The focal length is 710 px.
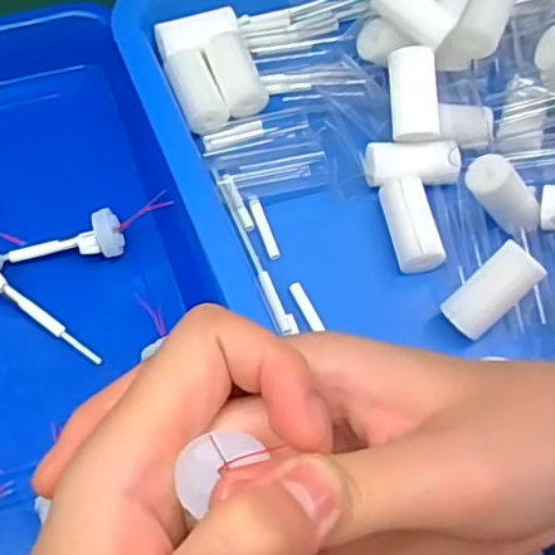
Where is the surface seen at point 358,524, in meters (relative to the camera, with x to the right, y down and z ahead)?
(0.016, 0.050, 0.149)

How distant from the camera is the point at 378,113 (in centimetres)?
33.1

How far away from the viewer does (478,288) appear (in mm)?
292

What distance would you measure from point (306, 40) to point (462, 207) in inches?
5.01

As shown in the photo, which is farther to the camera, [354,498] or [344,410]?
[344,410]

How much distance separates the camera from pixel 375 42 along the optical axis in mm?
338

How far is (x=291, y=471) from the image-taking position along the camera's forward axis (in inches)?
5.66

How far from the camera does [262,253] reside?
1.038ft

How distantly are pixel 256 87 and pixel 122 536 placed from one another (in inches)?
9.52

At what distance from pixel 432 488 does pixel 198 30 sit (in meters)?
0.265

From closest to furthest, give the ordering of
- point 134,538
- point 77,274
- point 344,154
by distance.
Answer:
1. point 134,538
2. point 77,274
3. point 344,154

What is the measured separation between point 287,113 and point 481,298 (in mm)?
125

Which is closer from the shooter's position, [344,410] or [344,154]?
[344,410]

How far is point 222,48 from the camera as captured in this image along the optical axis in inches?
13.58

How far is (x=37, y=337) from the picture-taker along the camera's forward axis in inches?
11.34

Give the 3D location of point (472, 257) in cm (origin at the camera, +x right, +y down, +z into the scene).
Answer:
(8.4, -0.9, 31.2)

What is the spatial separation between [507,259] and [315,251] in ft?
0.268

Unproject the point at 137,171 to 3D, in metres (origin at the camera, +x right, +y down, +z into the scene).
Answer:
(-0.066, -0.050, 0.331)

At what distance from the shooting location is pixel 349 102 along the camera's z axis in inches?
13.17

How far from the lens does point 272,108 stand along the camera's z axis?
0.340 meters

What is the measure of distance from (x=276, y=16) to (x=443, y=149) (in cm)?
12.4

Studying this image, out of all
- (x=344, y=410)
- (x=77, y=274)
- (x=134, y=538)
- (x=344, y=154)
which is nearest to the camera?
(x=134, y=538)
